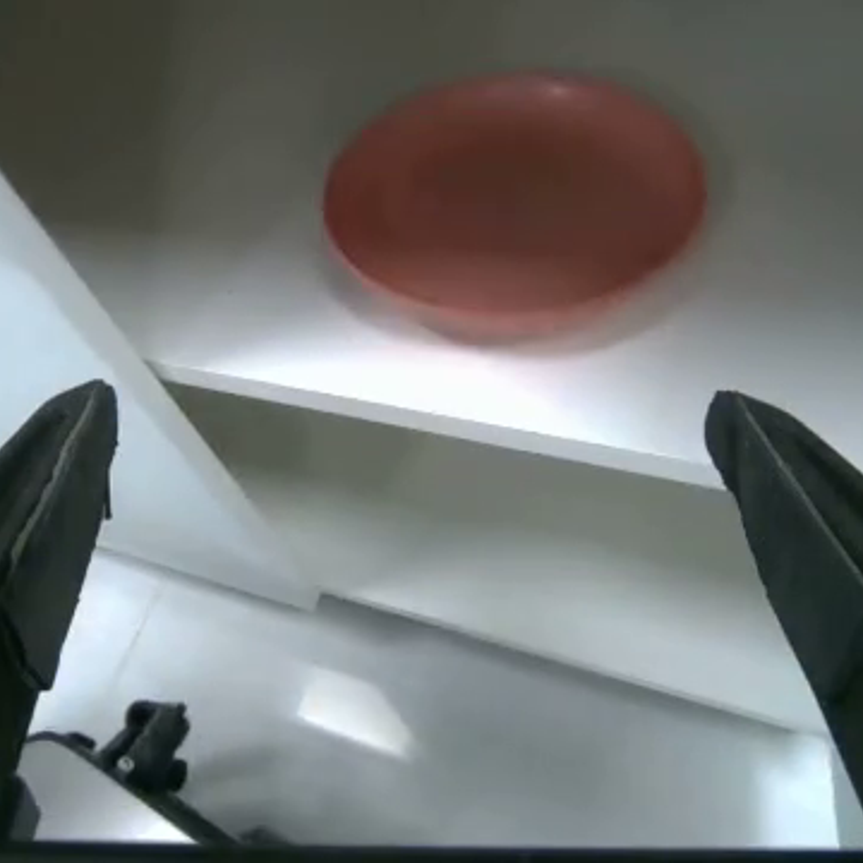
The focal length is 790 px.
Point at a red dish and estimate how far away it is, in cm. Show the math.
Position in the image: (514, 192)
Edge pixels: (328, 226), (704, 184)
Size in the image = √((704 − 328)² + (226 − 184)²) = 378 px
Actual size ≈ 17.4 cm
Distance = focal length × actual size / size in the image = 790 × 17.4 / 378 = 36.4 cm
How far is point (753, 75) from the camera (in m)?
0.420
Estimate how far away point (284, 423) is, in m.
0.711
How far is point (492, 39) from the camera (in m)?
0.495
